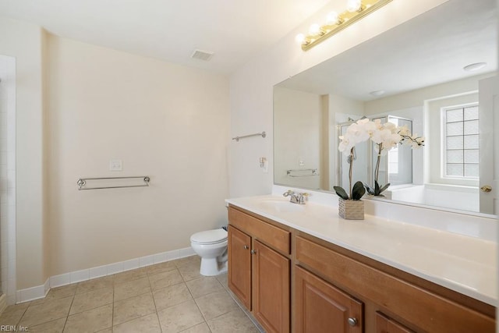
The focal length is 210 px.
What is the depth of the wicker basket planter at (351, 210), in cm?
122.3
